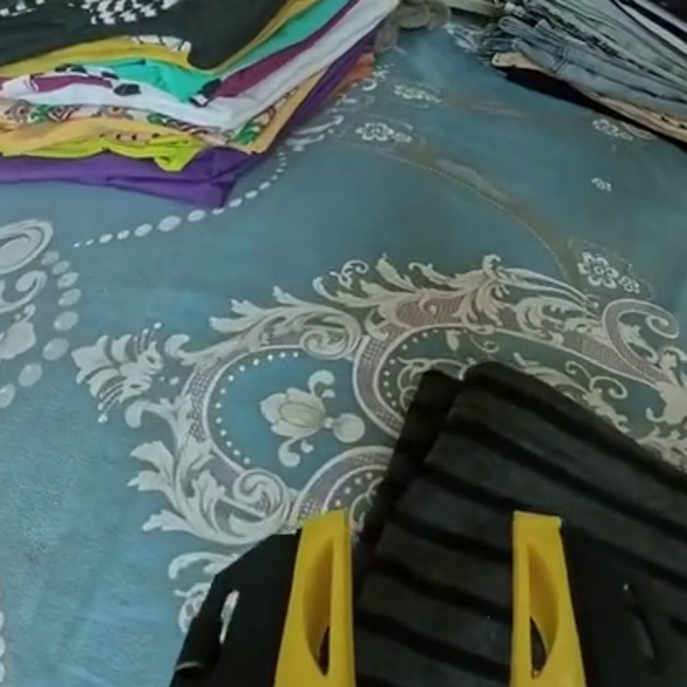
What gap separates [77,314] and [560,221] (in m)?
0.472

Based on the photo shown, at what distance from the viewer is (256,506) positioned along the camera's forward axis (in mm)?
285

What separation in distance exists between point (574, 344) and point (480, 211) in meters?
0.177

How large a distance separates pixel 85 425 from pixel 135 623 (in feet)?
0.492

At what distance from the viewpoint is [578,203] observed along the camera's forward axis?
51.2 centimetres

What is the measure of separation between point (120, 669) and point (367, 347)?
279 mm

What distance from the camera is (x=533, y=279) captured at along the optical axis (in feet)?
1.381

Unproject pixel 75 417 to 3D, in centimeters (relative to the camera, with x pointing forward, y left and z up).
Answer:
(32.9, 20.3, -3.9)

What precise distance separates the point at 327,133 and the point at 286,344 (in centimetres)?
31.7

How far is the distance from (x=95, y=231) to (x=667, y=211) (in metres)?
0.662

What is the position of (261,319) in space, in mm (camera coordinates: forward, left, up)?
(378, 64, 21)

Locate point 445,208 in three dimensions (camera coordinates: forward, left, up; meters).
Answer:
(0.475, -0.096, 0.140)

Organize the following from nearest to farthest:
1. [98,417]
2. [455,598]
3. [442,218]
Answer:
1. [455,598]
2. [98,417]
3. [442,218]

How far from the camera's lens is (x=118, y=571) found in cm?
26.0

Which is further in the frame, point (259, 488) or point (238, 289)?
point (238, 289)

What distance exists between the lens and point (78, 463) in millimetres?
306

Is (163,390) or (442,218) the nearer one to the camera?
(163,390)

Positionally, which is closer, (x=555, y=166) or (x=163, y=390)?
(x=163, y=390)

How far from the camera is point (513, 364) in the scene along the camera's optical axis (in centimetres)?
35.7

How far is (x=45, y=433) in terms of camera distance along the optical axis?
322 millimetres

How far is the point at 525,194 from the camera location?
0.506 m

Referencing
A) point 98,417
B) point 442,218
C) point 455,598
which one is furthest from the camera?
point 442,218

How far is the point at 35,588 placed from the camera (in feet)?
0.829
